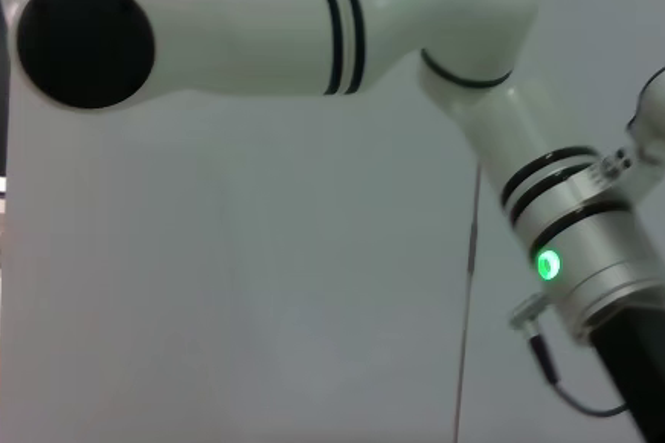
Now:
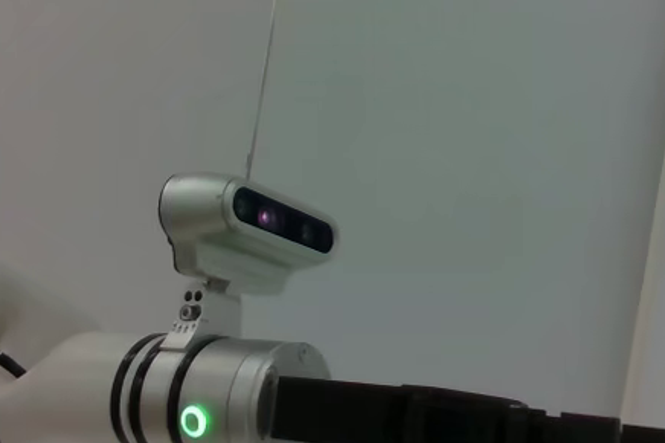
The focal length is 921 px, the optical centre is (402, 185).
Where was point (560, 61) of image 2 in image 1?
out of view
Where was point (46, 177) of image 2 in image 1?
[302, 154]
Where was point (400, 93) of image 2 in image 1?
[633, 44]
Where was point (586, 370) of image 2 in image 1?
out of view
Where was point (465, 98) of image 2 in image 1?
out of view
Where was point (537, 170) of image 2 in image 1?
out of view
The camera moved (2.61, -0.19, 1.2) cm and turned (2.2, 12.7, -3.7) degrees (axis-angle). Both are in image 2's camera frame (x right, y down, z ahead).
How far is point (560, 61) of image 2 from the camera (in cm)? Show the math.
Match in image 1: out of view, so can't triangulate
Estimated depth ≈ 84.0 cm
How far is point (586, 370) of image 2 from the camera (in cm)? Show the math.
Match in image 1: out of view, so can't triangulate
Estimated depth ≈ 86.6 cm
